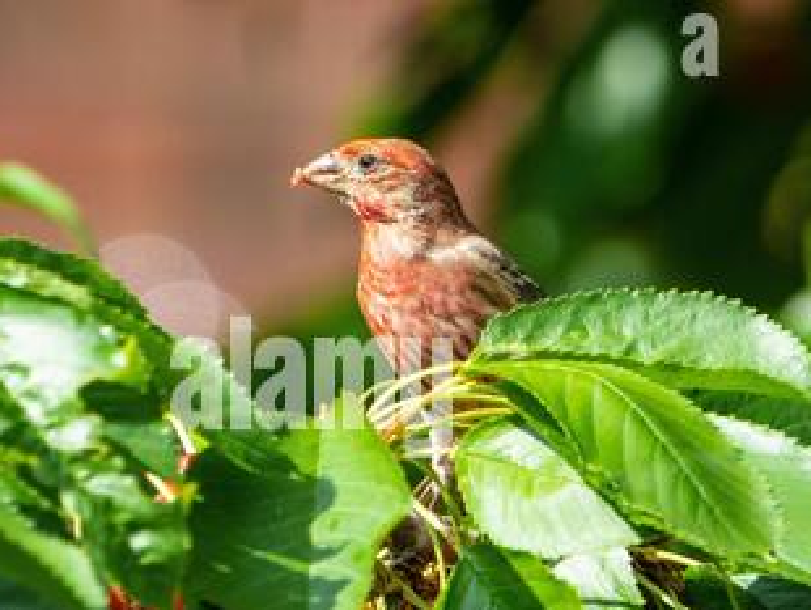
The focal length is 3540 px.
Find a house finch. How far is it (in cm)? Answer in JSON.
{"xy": [417, 252], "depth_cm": 93.4}
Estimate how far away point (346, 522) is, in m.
0.596
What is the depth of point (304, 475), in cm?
60.3
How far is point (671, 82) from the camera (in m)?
1.174
